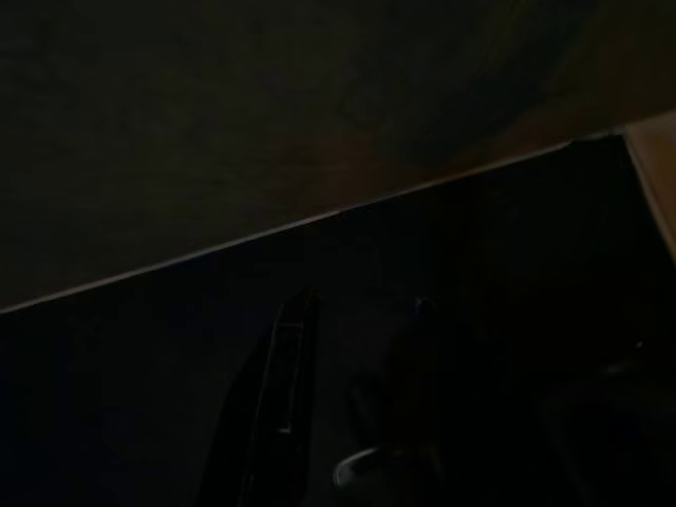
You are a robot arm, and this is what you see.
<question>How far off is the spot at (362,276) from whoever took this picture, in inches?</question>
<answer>27.4 inches from the camera.</answer>
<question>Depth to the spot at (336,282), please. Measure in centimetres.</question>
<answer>It's about 69.4 centimetres away.</answer>
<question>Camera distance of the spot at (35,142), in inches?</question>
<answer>The depth is 10.9 inches.</answer>
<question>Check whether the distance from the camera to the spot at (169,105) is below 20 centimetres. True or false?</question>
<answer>False.</answer>
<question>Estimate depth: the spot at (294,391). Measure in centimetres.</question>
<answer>Looks like 7.3 centimetres.</answer>
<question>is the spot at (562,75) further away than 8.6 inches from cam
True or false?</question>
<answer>True.</answer>
